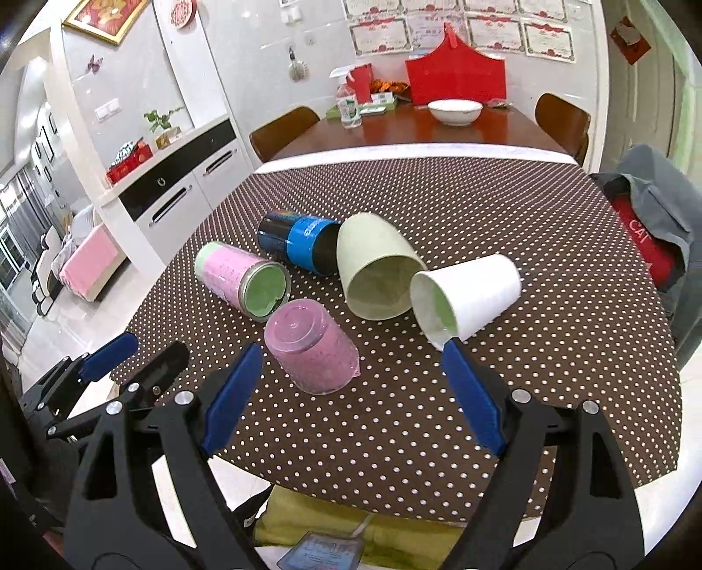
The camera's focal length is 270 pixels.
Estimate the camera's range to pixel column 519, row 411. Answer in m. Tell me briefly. Depth: 0.063 meters.
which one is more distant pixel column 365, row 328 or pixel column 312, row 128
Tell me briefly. The farther one is pixel column 312, row 128.
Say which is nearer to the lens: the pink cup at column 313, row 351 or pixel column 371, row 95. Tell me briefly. That's the pink cup at column 313, row 351.
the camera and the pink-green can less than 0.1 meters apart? no
